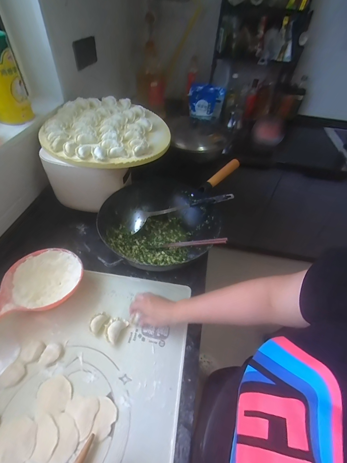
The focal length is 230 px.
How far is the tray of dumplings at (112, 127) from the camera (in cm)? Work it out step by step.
Edges: (38, 134), (170, 133)
Real size ≈ 42.2 cm
Apparent size = √((170 − 38)² + (134 − 133)²) = 132 px
Distance from the camera = focal length × real size / apparent size = 230 × 42.2 / 132 = 73.5 cm
